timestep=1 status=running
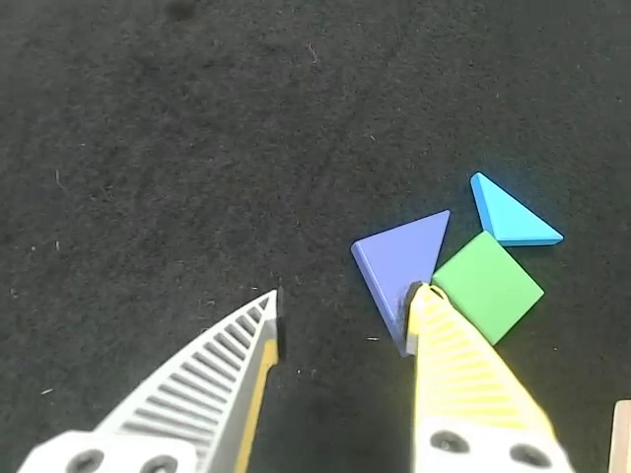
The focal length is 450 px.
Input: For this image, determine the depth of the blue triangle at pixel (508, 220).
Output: 196 mm.
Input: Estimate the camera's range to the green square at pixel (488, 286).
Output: 181 mm.
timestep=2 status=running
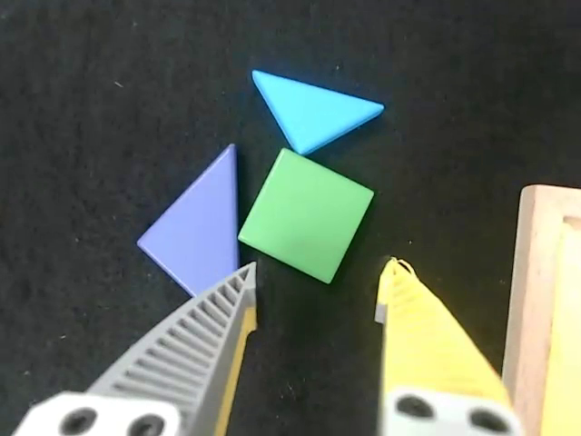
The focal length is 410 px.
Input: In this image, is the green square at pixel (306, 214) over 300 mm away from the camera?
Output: No.
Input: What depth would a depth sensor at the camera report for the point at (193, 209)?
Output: 137 mm.
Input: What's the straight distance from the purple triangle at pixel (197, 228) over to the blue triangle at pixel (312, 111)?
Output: 55 mm.
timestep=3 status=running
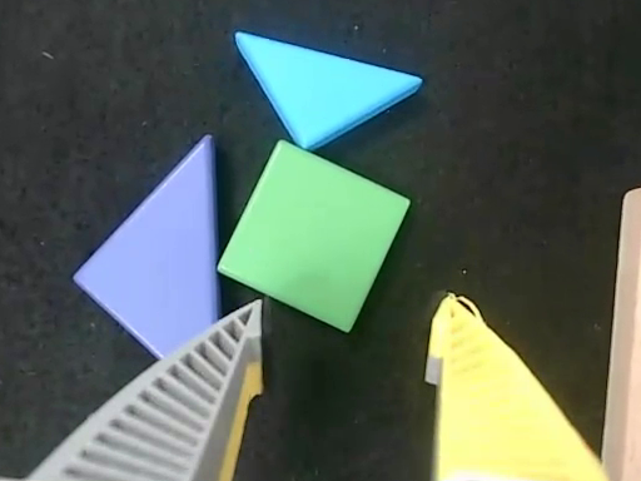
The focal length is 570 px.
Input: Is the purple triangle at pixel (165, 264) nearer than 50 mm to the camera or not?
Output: No.
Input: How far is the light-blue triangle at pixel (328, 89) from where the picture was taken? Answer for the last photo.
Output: 136 mm.
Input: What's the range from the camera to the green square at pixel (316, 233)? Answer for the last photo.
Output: 132 mm.
